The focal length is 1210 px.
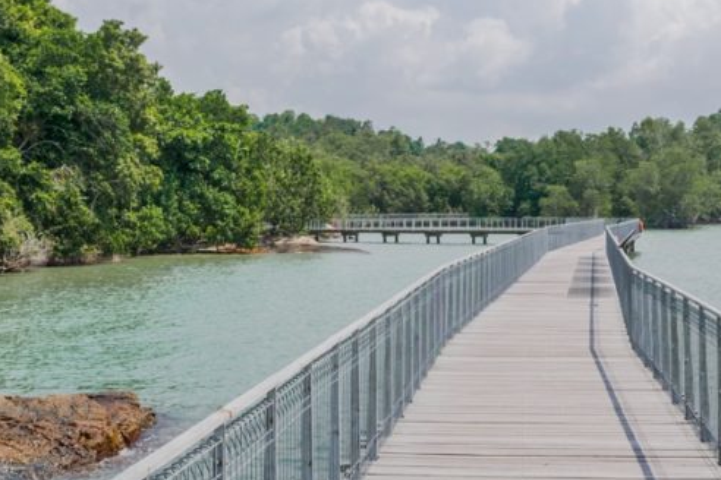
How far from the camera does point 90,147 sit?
183 ft

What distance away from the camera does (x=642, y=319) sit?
15.6 m

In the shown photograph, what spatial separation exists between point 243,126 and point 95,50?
710 inches

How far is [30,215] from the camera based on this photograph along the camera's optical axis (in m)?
52.2

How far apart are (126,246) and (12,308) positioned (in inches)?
1089

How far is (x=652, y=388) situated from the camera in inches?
518

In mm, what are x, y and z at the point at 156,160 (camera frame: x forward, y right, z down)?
(64569, -10969, -4284)

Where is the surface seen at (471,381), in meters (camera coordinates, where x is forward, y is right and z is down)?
(13.72, 1.23, 1.58)

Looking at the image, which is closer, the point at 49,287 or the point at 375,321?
the point at 375,321

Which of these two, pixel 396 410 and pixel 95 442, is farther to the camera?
pixel 95 442

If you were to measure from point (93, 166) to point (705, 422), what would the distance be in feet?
158

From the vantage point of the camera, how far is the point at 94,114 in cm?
5536

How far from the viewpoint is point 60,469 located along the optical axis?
42.4ft

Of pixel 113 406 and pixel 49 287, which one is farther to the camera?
pixel 49 287

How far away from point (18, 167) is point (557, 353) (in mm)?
38881

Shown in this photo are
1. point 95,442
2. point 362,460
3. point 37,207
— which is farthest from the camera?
point 37,207

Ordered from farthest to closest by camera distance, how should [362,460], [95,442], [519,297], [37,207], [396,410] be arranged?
[37,207]
[519,297]
[95,442]
[396,410]
[362,460]

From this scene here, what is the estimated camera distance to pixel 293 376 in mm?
6223

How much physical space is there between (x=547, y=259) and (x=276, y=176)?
40.1 m

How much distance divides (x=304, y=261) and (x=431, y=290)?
4979 cm

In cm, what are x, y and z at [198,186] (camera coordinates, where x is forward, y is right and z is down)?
(6721, -903, -298)

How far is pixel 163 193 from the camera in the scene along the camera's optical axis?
214 ft

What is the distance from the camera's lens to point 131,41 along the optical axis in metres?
57.6
